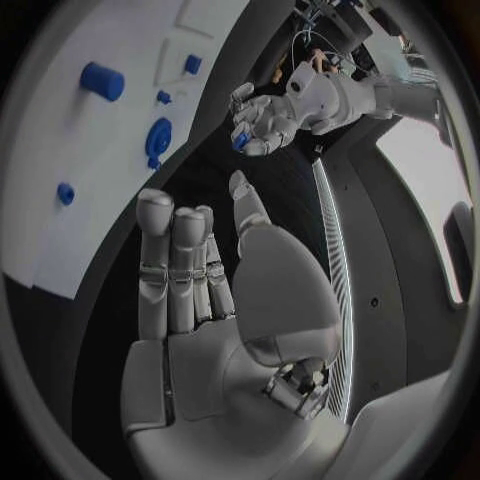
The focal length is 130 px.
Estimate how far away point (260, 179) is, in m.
1.16
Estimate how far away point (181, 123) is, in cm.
24.0
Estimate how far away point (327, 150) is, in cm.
198.8
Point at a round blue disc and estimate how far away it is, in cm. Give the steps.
Location: (156, 137)
Edge pixels: (149, 158), (168, 120)
Size in pixels = √((168 − 149)² + (158 − 120)²) = 42 px
True size ≈ 5.9 cm
Distance = focal length × true size ÷ size in pixels = 130 × 5.9 ÷ 42 = 18.3 cm
